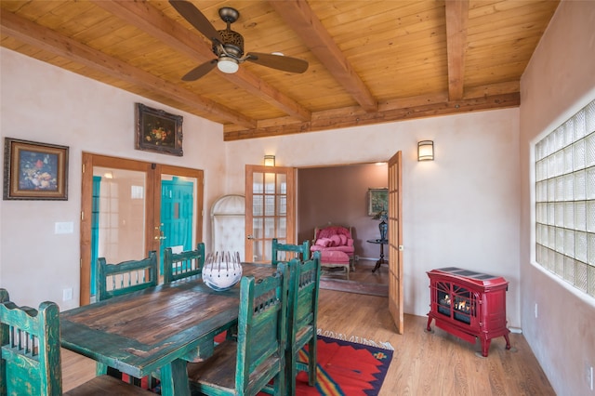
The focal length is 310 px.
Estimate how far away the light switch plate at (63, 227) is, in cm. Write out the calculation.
Endpoints: (54, 228), (74, 227)
True size ≈ 21.1 cm
Apparent size = sqrt((74 - 54)^2 + (228 - 227)^2) = 20 px
Depth = focal length * true size / apparent size = 310 * 21.1 / 20 = 327.1 cm
